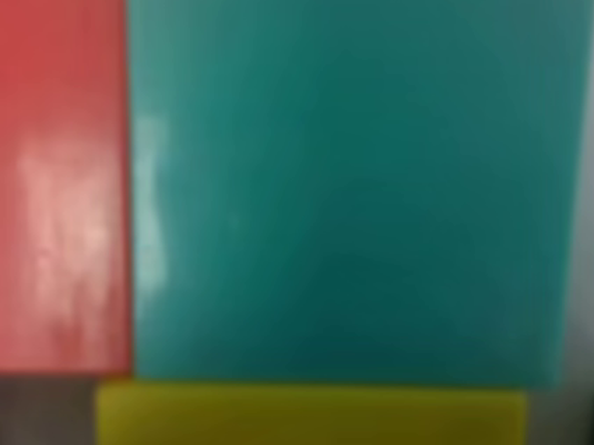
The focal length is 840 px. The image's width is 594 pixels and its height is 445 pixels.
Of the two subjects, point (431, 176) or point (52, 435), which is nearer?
point (431, 176)

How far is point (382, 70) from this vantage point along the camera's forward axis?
9.0 centimetres

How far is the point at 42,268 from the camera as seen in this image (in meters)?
0.092

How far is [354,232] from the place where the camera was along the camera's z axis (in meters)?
0.093

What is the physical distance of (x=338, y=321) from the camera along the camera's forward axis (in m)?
0.096

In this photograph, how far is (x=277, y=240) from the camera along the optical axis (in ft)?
0.306

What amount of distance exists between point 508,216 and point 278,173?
2.5cm

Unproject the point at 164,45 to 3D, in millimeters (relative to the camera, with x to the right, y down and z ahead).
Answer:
(-14, -19, 88)

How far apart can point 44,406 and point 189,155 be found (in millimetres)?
50

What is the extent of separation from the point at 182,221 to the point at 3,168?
0.066 ft

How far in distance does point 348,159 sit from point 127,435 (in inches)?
1.60

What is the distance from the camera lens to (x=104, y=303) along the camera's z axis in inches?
3.71

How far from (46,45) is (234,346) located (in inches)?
1.53

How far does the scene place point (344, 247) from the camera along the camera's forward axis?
0.309 ft

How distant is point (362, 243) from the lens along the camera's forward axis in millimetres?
94

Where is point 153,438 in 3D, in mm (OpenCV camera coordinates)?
(-17, 25, 97)

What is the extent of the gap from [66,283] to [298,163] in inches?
1.15

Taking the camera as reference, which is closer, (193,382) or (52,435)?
(193,382)

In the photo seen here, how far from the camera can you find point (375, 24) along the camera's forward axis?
0.089m

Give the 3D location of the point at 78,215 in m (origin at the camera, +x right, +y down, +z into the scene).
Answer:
(-0.024, -0.001, 0.091)

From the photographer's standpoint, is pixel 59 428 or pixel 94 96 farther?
pixel 59 428
